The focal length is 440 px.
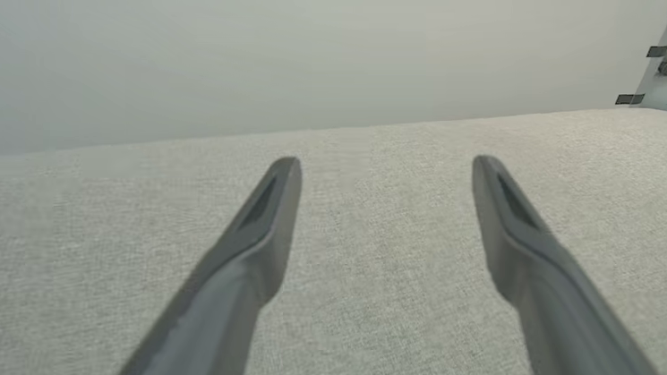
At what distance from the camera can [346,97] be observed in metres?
0.629

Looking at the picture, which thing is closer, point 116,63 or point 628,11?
point 116,63

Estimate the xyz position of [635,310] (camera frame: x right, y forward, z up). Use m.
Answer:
(0.177, 0.248, -0.072)

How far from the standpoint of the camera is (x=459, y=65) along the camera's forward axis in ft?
2.075

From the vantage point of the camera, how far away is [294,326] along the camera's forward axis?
229 millimetres

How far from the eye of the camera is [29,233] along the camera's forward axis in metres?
0.272

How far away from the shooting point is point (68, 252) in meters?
0.260

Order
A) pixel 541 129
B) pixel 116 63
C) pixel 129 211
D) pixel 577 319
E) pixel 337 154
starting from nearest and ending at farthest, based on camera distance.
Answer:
1. pixel 577 319
2. pixel 129 211
3. pixel 337 154
4. pixel 541 129
5. pixel 116 63

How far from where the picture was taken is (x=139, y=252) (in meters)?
0.262

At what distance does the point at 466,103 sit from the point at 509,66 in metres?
0.087

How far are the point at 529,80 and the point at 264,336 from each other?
2.039 ft

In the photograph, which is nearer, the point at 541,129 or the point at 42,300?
the point at 42,300

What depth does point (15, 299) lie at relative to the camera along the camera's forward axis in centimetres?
23.3

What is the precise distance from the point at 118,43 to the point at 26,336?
1.348 feet

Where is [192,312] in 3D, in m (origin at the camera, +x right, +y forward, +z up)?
(-0.022, 0.071, -0.019)

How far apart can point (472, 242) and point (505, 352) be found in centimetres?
7.7

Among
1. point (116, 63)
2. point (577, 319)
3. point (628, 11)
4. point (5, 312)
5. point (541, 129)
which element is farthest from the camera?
point (628, 11)

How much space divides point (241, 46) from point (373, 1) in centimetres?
18.2

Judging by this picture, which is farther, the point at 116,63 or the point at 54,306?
the point at 116,63

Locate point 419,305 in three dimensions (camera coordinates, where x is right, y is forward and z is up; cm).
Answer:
(4.7, 24.2, -6.4)

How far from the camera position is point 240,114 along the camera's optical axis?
616 millimetres

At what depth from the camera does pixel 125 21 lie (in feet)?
1.684

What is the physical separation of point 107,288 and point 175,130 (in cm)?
40.6
